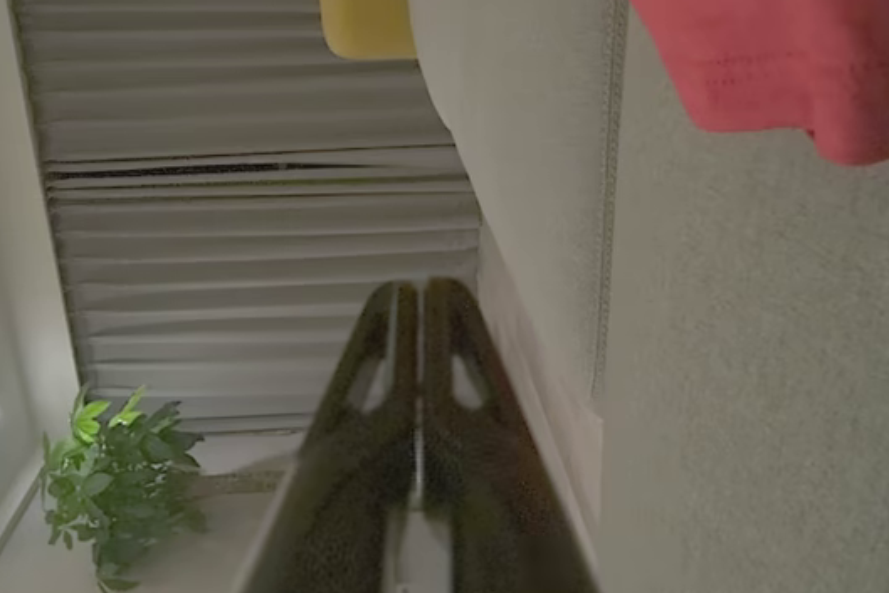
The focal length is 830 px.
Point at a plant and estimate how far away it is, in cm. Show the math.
Pixel: (115, 481)
Edge pixels: (50, 536), (181, 431)
Span in the image = √((181 - 50)² + (536 - 431)²) = 168 px
Actual span ≈ 65.3 cm
Distance = focal length × actual span / span in the image = 830 × 65.3 / 168 = 322.6 cm
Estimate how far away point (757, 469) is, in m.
0.240
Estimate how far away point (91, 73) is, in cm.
368.0
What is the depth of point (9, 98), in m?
3.639
